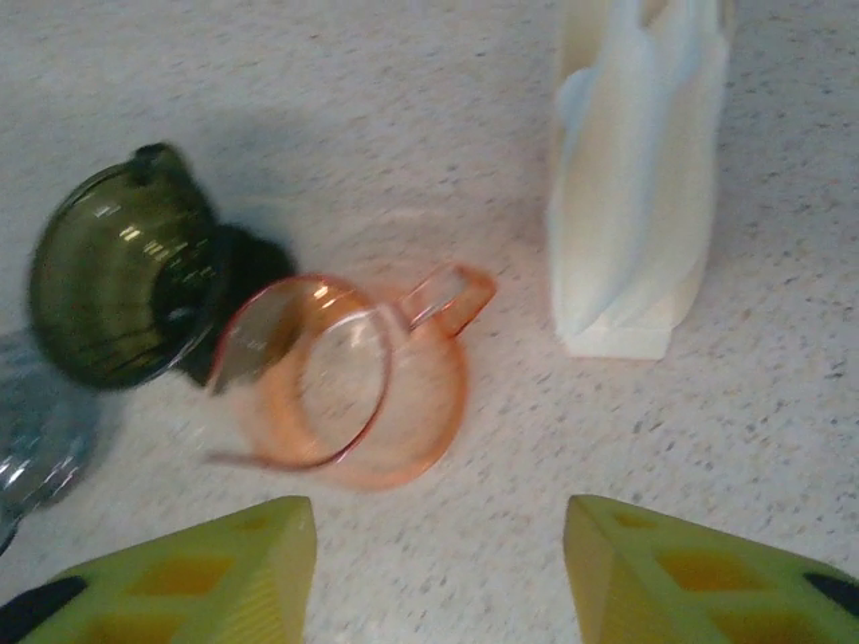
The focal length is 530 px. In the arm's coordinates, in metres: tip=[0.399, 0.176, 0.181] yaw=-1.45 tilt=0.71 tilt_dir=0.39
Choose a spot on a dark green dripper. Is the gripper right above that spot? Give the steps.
Dark green dripper: pixel (114, 275)
Spot straight below the gripper: (519, 472)
Gap right in the image ≈ -0.195 m
Gap up in the image ≈ 0.099 m
Image right, in the arm's axes = (cos(yaw), sin(yaw)) = (cos(-1.45), sin(-1.45)) = (0.121, -0.993)
Image up, in the arm's axes = (-sin(yaw), cos(yaw)) = (0.993, 0.121)
Move = gap right * image right + gap up * image up = -0.195 * (0.121, -0.993) + 0.099 * (0.993, 0.121) = (0.075, 0.206) m
Target = tip + move = (0.399, 0.176) + (0.075, 0.206) = (0.474, 0.382) m
Length of the move = sqrt(0.075^2 + 0.206^2) = 0.219 m
Lined up (within 0.02 m)? 0.219 >= 0.02, so no
